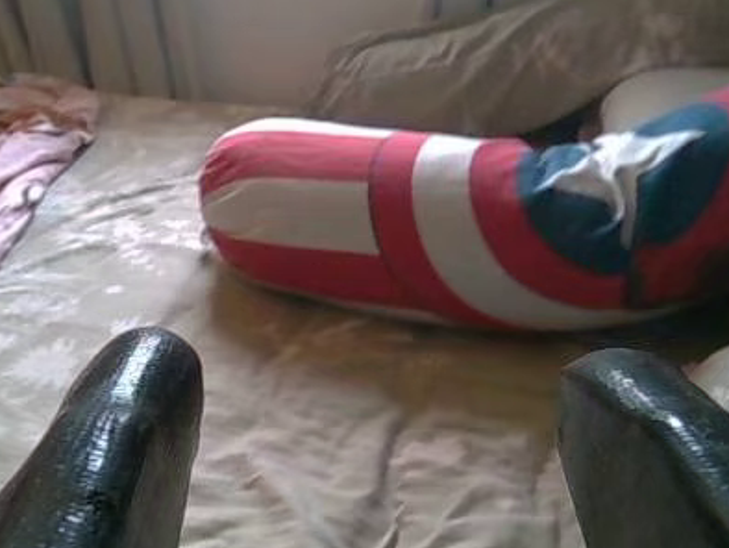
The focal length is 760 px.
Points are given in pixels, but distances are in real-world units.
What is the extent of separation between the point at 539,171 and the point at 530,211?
0.054 m

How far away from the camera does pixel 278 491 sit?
65.5 cm

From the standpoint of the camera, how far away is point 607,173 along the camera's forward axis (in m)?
0.801

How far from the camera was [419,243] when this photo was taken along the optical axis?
805 mm

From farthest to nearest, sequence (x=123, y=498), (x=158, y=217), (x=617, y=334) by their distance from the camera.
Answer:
(x=158, y=217), (x=617, y=334), (x=123, y=498)

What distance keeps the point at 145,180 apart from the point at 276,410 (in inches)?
25.47

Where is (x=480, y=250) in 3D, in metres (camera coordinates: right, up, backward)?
(0.119, 0.023, -0.789)

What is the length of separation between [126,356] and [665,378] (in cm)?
6.3

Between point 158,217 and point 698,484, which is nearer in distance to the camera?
point 698,484

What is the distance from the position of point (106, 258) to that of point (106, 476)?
1.013 m

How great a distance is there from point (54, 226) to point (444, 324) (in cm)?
60.1

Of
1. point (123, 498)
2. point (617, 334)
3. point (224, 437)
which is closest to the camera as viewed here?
point (123, 498)

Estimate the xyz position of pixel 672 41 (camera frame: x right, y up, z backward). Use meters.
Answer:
(0.487, 0.366, -1.235)

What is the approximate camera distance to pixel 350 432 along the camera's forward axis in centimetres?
73.4

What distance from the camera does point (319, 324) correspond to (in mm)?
898

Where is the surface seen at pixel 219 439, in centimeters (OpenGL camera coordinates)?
(-14.2, -16.2, -71.1)

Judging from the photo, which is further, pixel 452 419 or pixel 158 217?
pixel 158 217

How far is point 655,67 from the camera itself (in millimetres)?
1239

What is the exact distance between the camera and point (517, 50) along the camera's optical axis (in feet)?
4.355

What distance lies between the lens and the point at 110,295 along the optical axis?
93.5 cm

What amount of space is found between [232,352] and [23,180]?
1.744ft

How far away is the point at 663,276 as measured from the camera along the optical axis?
78.5cm
